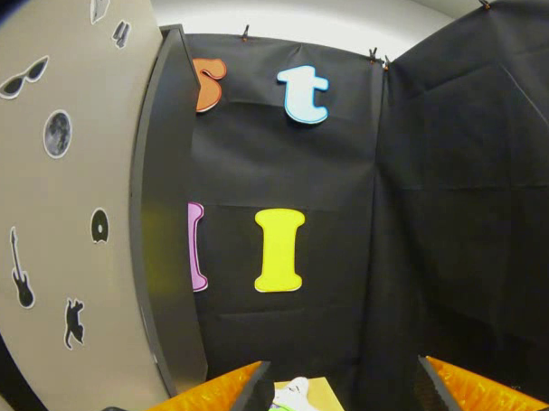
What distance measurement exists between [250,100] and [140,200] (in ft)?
2.303

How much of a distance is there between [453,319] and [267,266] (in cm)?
62.2

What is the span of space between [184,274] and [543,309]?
2.529 ft

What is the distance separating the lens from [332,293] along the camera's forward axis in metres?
1.014

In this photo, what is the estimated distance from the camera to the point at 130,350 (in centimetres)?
30.9

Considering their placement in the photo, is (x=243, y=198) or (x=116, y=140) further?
(x=243, y=198)

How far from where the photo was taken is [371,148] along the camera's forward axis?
104.9cm

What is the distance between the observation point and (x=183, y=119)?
583 mm

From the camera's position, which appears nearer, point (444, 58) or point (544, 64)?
point (544, 64)

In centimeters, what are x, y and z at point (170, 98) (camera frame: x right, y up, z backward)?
(-19.8, 22.1, -47.3)

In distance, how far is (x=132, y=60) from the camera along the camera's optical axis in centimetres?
32.8

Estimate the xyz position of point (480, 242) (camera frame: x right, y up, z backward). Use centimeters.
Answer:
(49.0, -9.3, -56.1)

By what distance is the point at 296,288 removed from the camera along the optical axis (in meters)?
0.986

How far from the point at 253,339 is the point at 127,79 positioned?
3.189ft

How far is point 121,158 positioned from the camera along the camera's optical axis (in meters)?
0.351

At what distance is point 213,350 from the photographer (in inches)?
36.00

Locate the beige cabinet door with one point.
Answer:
(58, 228)

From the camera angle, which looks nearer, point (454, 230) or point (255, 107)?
point (454, 230)
